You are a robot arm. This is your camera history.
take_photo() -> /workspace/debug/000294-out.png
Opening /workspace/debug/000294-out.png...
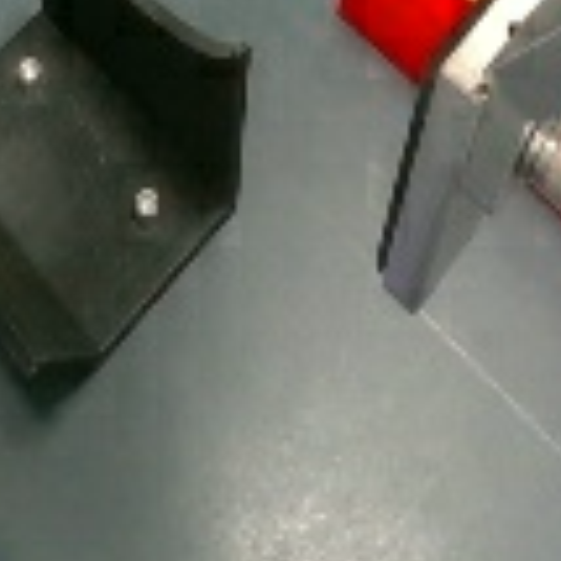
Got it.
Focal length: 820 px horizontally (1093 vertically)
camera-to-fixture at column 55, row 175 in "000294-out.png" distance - 33.2 centimetres
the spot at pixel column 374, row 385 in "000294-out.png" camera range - 32.0 centimetres
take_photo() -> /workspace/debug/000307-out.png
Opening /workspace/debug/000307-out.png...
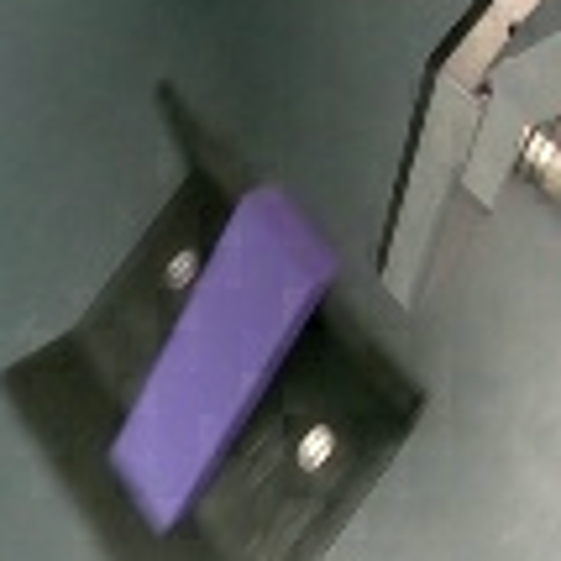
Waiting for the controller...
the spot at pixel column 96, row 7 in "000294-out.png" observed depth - 33.0 centimetres
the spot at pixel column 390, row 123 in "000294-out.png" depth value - 37.1 centimetres
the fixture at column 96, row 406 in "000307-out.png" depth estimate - 32.5 centimetres
